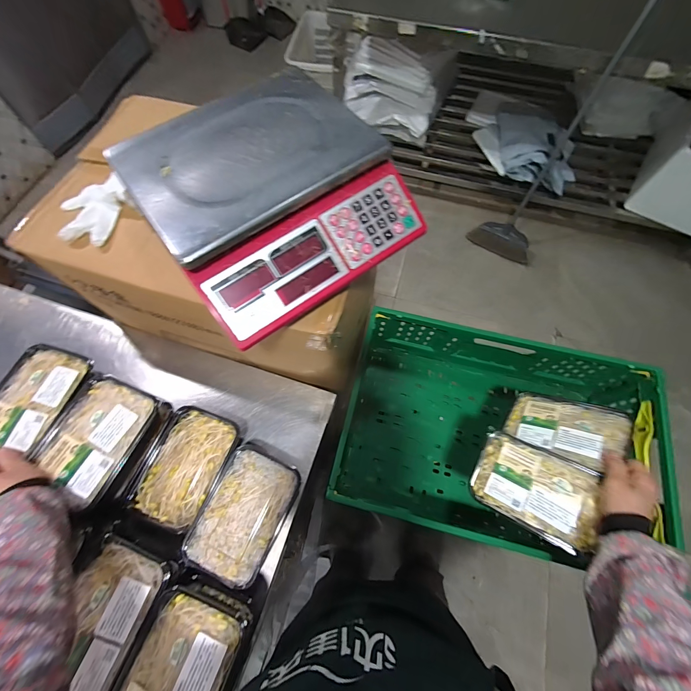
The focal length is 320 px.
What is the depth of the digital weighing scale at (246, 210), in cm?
41.2
